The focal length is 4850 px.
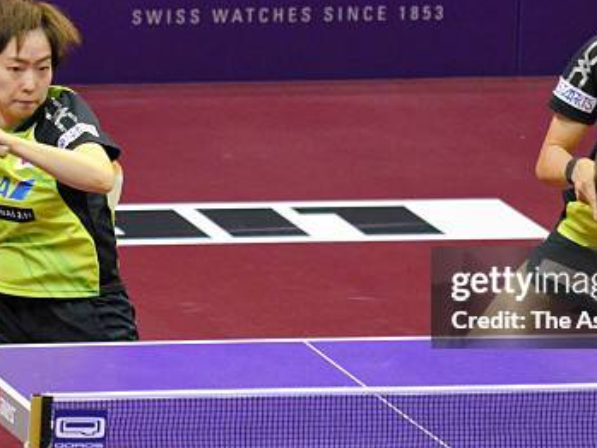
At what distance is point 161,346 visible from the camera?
13.8m

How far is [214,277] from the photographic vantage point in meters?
21.6

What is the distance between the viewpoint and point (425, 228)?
76.5 feet

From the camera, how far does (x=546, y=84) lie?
29.3 meters

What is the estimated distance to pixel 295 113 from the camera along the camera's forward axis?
27.7m

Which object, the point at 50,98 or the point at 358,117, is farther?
the point at 358,117

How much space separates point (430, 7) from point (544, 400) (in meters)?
16.4

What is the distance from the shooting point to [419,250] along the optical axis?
74.3ft

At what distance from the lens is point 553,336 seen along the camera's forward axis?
48.2ft

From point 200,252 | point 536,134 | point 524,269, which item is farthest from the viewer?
point 536,134

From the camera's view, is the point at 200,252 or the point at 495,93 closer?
the point at 200,252

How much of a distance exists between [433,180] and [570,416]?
12442mm

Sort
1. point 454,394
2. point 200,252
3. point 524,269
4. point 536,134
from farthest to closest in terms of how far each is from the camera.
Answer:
point 536,134 → point 200,252 → point 524,269 → point 454,394

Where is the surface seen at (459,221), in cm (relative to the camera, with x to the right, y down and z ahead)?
(78, -1, 2352)

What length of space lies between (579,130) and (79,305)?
79.3 inches

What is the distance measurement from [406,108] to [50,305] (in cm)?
1444

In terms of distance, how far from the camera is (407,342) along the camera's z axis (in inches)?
553

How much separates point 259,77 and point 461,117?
171 cm

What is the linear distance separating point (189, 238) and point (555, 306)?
26.2 ft

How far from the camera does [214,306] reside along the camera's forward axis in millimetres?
20700

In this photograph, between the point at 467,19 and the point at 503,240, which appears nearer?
the point at 503,240

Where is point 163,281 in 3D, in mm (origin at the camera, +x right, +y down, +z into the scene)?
(-597, 253, 21435)

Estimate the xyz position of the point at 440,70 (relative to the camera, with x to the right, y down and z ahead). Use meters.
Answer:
(0.86, -0.93, 29.41)
